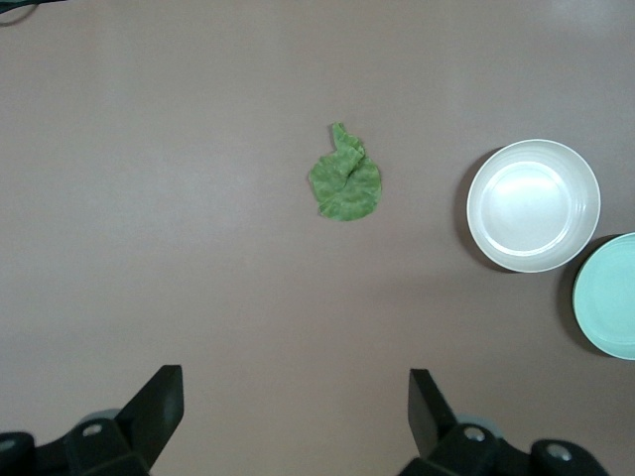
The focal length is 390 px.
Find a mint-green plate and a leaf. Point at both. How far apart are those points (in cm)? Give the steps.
Mint-green plate: at (605, 283), depth ≈ 59.0 cm
Leaf: at (344, 178), depth ≈ 58.6 cm
Gap in the image plane ≈ 43.5 cm
Depth gap = 59.0 - 58.6 = 0.4 cm
Straight-line distance = √(gap in the image plane² + depth gap²) = √(43.5² + 0.4²) = 43.5 cm
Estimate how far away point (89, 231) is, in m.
0.604
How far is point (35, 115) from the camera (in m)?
0.590
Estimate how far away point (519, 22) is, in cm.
57.0
